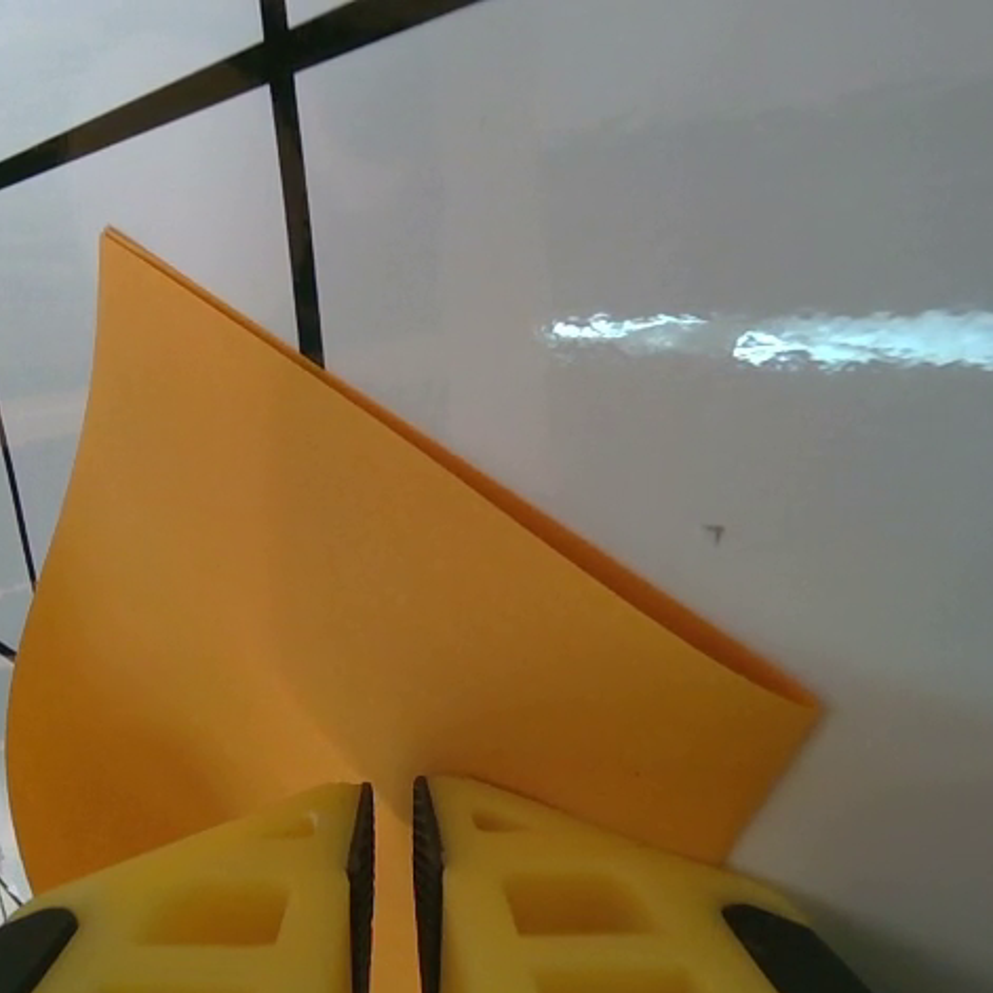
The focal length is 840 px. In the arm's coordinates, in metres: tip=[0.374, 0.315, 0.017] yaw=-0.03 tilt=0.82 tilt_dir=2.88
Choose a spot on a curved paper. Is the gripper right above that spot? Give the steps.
Curved paper: at (291, 599)
Spot straight below the gripper: (415, 810)
Gap right in the picture ≈ -0.020 m
Gap up in the picture ≈ 0.020 m
Picture right, in the arm's axes = (cos(yaw), sin(yaw)) = (cos(-0.03), sin(-0.03)) = (1.000, -0.030)
Picture up, in the arm's axes = (-sin(yaw), cos(yaw)) = (0.030, 1.000)
Move = gap right * picture right + gap up * picture up = -0.020 * (1.000, -0.030) + 0.020 * (0.030, 1.000) = (-0.019, 0.021) m
Target = tip + move = (0.374, 0.315) + (-0.019, 0.021) = (0.355, 0.336) m
Length of the move = sqrt((-0.019)^2 + 0.021^2) = 0.028 m
Lined up (within 0.02 m)? 0.028 >= 0.02, so no
